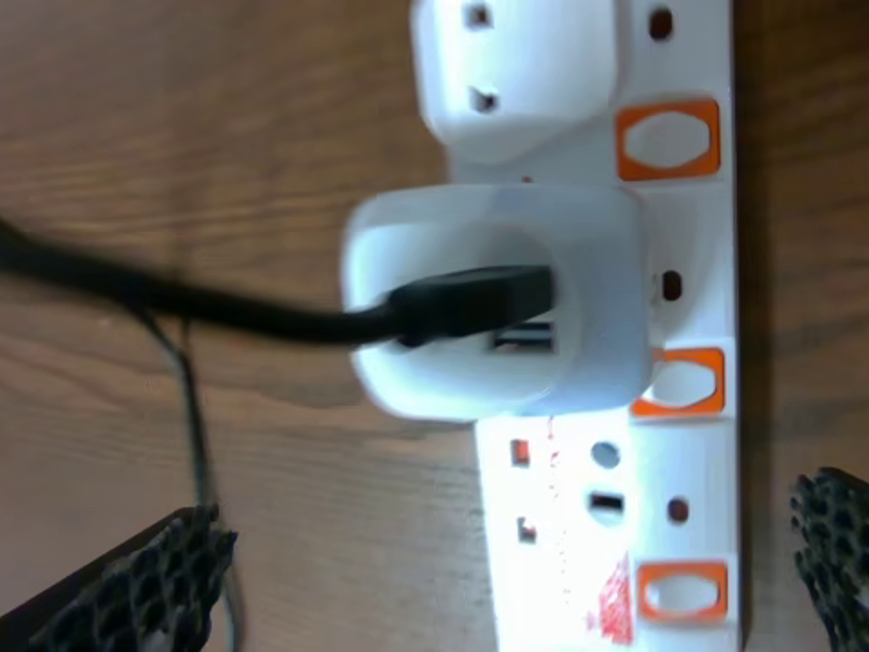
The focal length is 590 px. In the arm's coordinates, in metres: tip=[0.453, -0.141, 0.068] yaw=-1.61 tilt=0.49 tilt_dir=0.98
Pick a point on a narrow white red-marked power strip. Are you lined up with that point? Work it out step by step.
Narrow white red-marked power strip: at (611, 482)
Spot straight below the gripper: (581, 428)
Offset right in the picture ≈ 0.008 m
Offset up in the picture ≈ -0.013 m
Picture right, in the arm's axes = (cos(yaw), sin(yaw)) = (cos(-1.61), sin(-1.61)) = (-0.039, -0.999)
Picture up, in the arm's axes = (-sin(yaw), cos(yaw)) = (0.999, -0.039)
Move = offset right × picture right + offset up × picture up = 0.008 × (-0.039, -0.999) + (-0.013) × (0.999, -0.039) = (-0.013, -0.007) m
Target = tip + move = (0.453, -0.141) + (-0.013, -0.007) = (0.440, -0.148) m
Length of the move = √((-0.013)² + (-0.007)²) = 0.015 m
Lined up (within 0.02 m)? 0.015 < 0.02, so yes
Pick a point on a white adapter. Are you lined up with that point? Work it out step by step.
White adapter: at (567, 363)
Spot straight below the gripper: (581, 428)
Offset right in the picture ≈ 0.006 m, ignoring height (the point only appears left of the landing spot because of the viewpoint)
Offset up in the picture ≈ 0.025 m
Picture right, in the arm's axes = (cos(yaw), sin(yaw)) = (cos(-1.61), sin(-1.61)) = (-0.039, -0.999)
Picture up, in the arm's axes = (-sin(yaw), cos(yaw)) = (0.999, -0.039)
Move = offset right × picture right + offset up × picture up = 0.006 × (-0.039, -0.999) + 0.025 × (0.999, -0.039) = (0.025, -0.007) m
Target = tip + move = (0.453, -0.141) + (0.025, -0.007) = (0.478, -0.148) m
Length of the move = √(0.025² + (-0.007)²) = 0.026 m
Lined up (within 0.02 m)? 0.026 ≥ 0.02, so no
